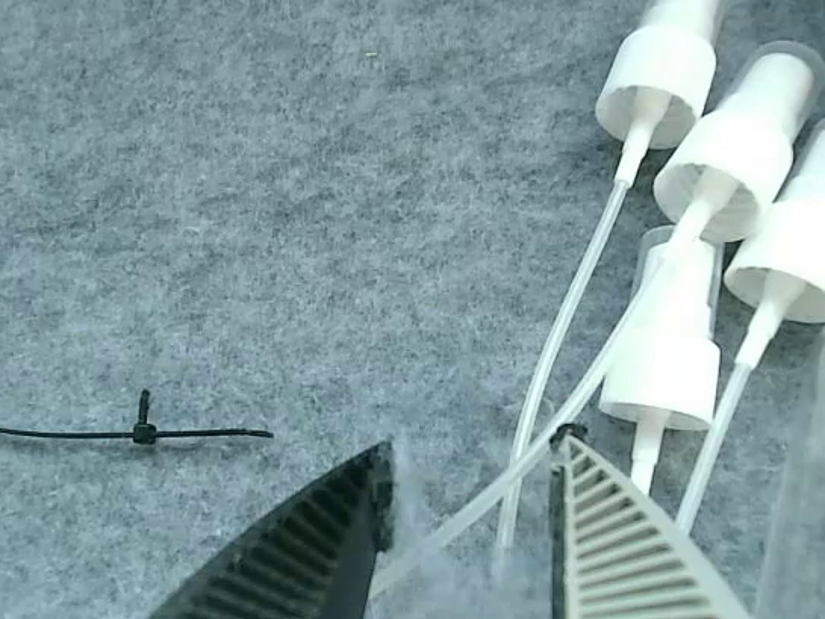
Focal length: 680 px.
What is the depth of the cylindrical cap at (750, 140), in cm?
14.2
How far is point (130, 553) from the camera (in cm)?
17.4
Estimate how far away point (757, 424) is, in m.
0.151
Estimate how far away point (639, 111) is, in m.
0.152
